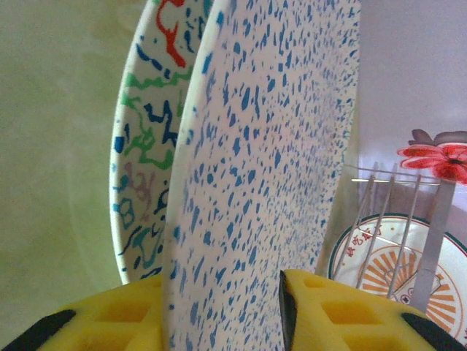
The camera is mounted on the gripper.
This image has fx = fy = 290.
Q: The white plate at pixel (446, 310), relative to the gripper: left side or right side?
A: Right
Q: How far is the white plate at pixel (446, 310) beyond where the jaws currently end, along the gripper axis? Give it in inches.
A: 5.5 inches
Q: by how far is the white plate at pixel (446, 310) above or below the gripper axis in the wrist cam image
Give it in inches.
A: 8.4 inches down
